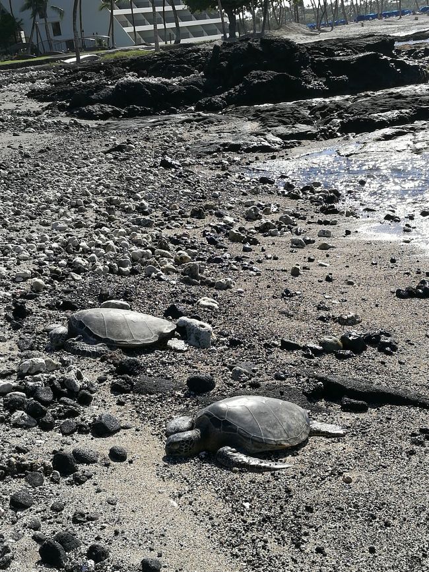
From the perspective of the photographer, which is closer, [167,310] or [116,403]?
[116,403]

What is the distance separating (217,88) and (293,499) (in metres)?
29.5

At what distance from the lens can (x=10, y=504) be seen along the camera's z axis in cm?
425

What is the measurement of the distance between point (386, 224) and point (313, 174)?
5192mm

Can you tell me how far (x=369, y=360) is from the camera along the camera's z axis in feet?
22.1

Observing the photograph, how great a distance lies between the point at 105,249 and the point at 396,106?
17863 millimetres

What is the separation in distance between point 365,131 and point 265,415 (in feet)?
61.1

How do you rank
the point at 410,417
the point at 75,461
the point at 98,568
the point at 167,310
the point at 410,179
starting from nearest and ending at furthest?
the point at 98,568
the point at 75,461
the point at 410,417
the point at 167,310
the point at 410,179

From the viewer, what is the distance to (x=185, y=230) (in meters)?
11.6

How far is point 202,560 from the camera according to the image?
3984 millimetres

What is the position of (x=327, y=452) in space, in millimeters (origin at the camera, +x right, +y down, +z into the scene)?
(921, 1351, 5129)

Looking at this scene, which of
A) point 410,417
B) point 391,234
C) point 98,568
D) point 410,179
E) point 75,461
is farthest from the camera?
point 410,179

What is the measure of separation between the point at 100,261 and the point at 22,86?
114ft

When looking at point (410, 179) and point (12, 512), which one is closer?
point (12, 512)

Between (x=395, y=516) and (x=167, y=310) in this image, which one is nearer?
(x=395, y=516)

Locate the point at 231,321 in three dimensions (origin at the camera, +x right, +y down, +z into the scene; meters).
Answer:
(0.21, 0.43, 7.62)

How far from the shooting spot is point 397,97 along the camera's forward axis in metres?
25.6

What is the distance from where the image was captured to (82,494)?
4469 millimetres

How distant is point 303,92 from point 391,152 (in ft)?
40.4

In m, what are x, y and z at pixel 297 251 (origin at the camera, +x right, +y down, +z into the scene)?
(1.41, -0.58, 10.69)

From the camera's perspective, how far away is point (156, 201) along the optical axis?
1321cm

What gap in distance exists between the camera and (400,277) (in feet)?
30.6

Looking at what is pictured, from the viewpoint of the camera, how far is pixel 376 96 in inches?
1061
